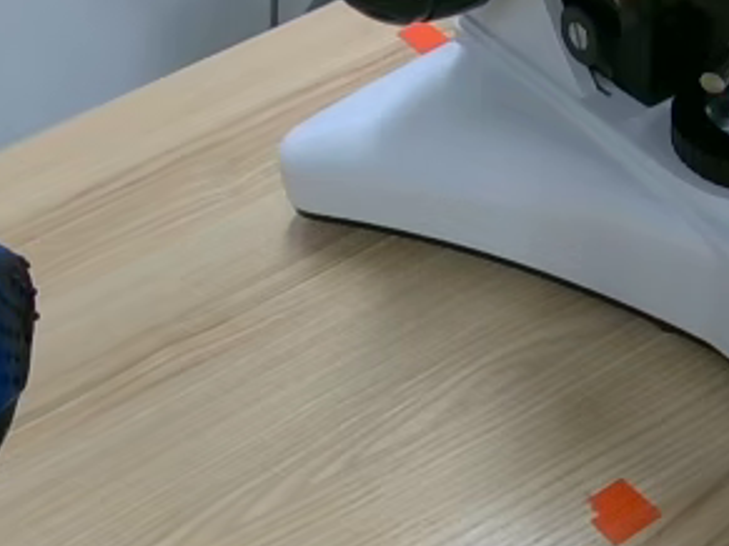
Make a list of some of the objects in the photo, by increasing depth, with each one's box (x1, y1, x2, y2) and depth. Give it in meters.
- orange tape square: [591, 481, 661, 546], 0.329 m
- orange tape square: [398, 23, 451, 55], 0.567 m

